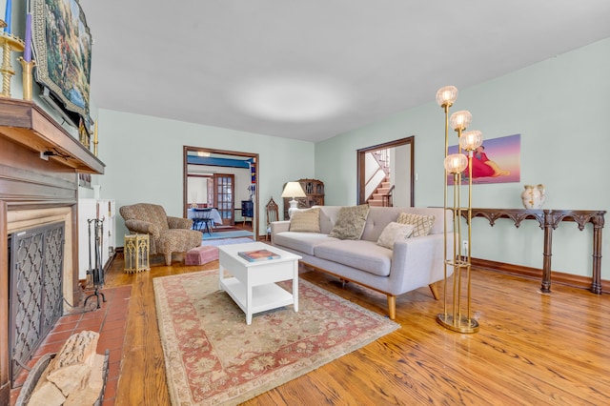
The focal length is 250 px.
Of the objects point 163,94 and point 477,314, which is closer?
point 477,314

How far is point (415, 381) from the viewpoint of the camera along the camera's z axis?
1.31 meters

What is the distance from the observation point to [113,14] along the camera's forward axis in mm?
2109

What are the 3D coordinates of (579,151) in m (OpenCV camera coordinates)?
(2.95, -0.56, 2.72)

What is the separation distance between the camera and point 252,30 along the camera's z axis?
2322 mm

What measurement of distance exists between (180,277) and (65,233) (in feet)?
4.17

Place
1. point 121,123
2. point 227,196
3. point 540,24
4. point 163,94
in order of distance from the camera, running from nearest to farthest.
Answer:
1. point 540,24
2. point 163,94
3. point 121,123
4. point 227,196

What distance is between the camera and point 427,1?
6.53 feet

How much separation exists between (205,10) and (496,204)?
3.91m

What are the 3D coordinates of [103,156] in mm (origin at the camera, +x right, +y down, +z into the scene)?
(-3440, -789, 4316)

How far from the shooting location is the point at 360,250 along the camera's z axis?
7.70 ft

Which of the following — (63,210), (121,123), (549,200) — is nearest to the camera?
(63,210)

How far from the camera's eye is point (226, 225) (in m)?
9.48

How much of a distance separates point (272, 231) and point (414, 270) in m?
2.22

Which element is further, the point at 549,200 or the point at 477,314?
the point at 549,200

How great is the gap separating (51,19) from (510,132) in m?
4.38

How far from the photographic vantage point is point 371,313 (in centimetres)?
210

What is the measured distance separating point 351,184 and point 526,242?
322cm

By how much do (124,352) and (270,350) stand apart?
0.90 meters

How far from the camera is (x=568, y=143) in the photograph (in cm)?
279

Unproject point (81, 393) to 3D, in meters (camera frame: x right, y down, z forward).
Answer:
(-0.98, 0.84, 1.11)

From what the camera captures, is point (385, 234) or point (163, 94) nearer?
point (385, 234)

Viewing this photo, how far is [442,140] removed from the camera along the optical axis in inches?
153
